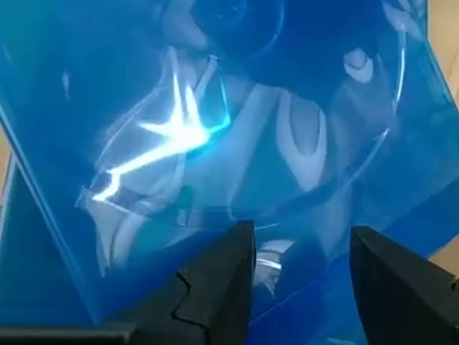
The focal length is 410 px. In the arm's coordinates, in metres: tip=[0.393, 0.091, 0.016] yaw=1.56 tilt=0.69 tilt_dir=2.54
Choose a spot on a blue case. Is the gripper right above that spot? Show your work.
Blue case: at (209, 73)
Going straight down, the gripper lands at: (300, 246)
Error right in the image ≈ -0.028 m
Error up in the image ≈ 0.043 m
Image right, in the arm's axes = (cos(yaw), sin(yaw)) = (cos(1.56), sin(1.56)) = (0.011, 1.000)
Image up, in the arm's axes = (-sin(yaw), cos(yaw)) = (-1.000, 0.011)
Move = error right × image right + error up × image up = -0.028 × (0.011, 1.000) + 0.043 × (-1.000, 0.011) = (-0.043, -0.028) m
New position = tip + move = (0.393, 0.091) + (-0.043, -0.028) = (0.350, 0.063) m
Length of the move = √((-0.043)² + (-0.028)²) = 0.051 m
Lined up (within 0.02 m)? 0.051 ≥ 0.02, so no
